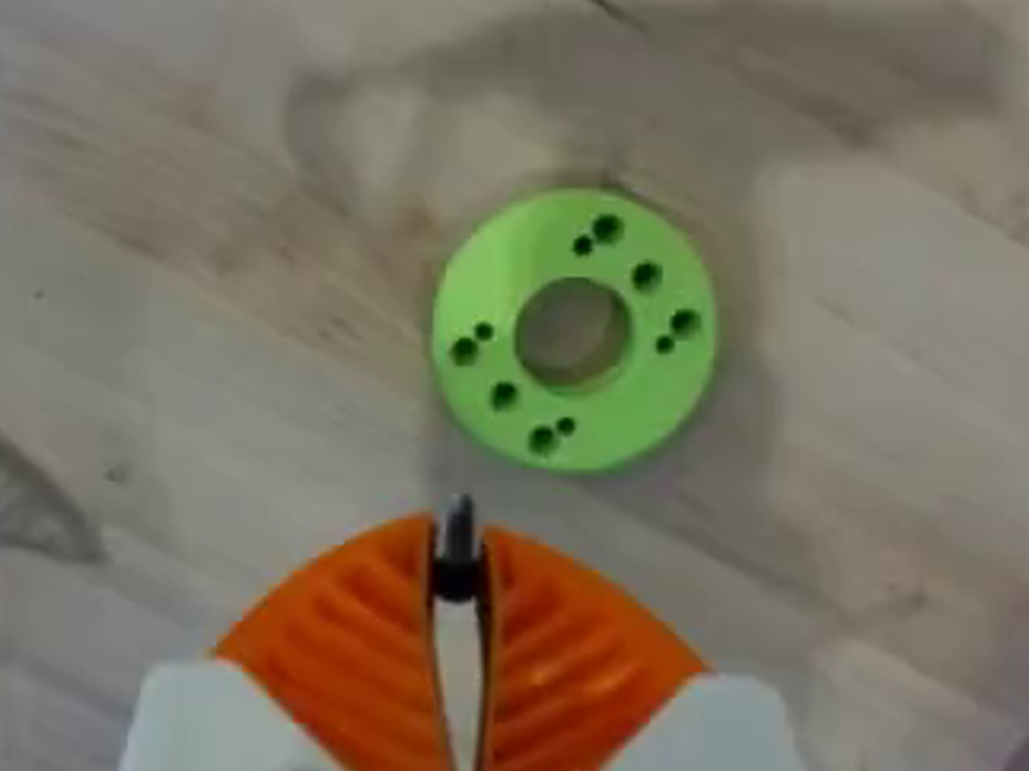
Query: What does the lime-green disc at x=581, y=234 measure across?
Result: approximately 9 centimeters
